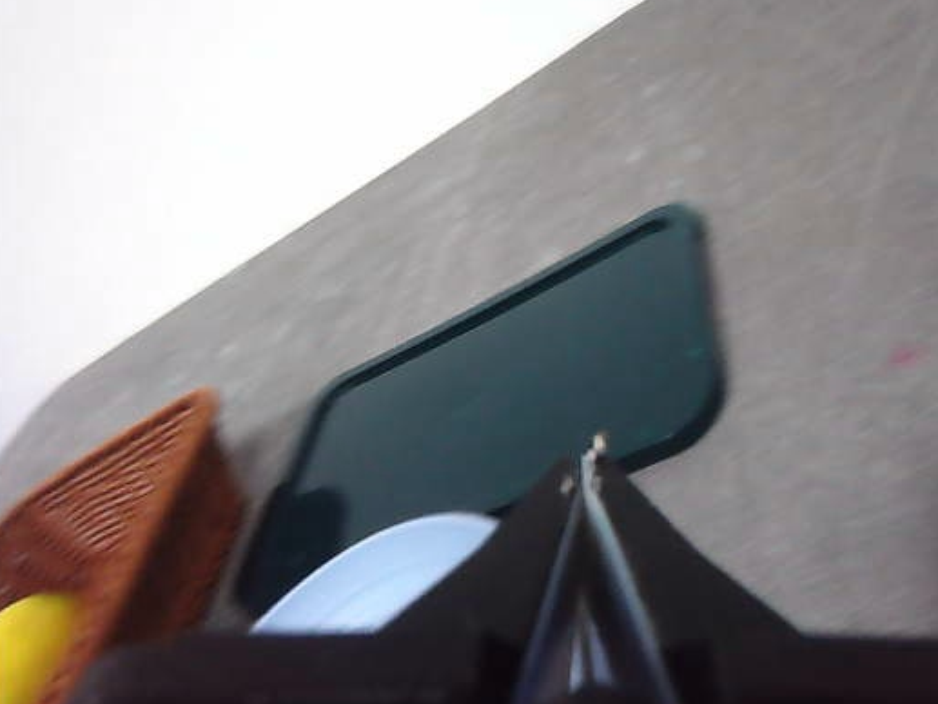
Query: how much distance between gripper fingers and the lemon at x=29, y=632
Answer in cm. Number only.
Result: 39.2
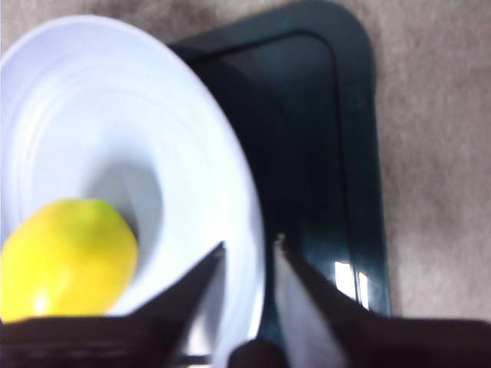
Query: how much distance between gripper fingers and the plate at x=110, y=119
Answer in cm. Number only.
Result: 10.7
